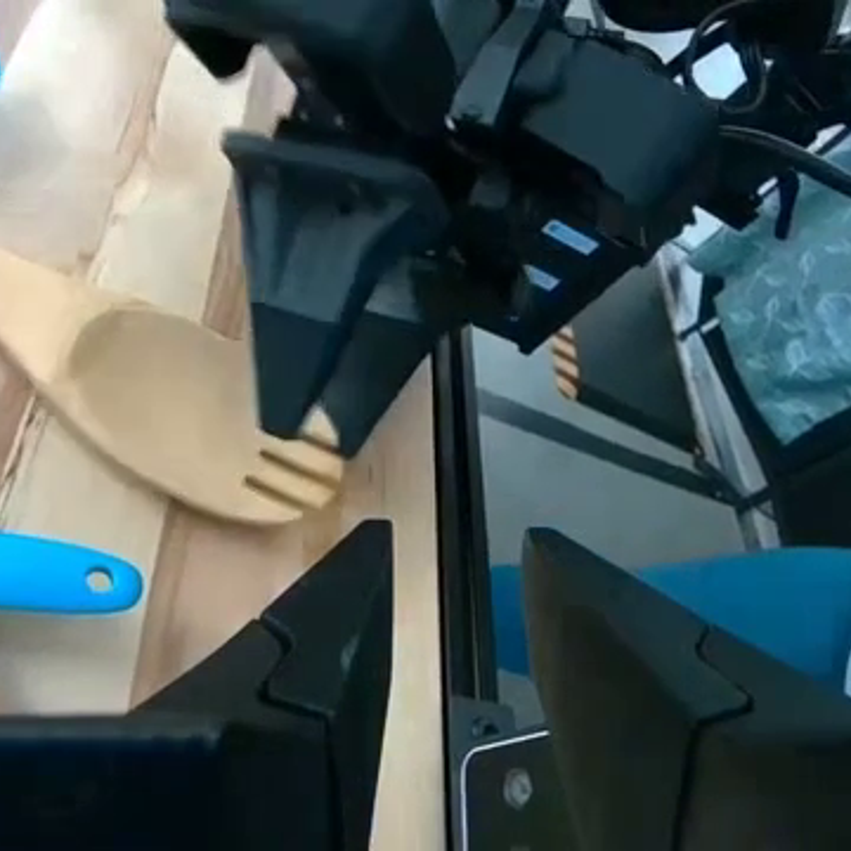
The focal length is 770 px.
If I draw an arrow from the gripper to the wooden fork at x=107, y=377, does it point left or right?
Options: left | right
left
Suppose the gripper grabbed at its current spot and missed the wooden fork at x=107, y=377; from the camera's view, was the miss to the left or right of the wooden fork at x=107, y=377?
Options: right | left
right
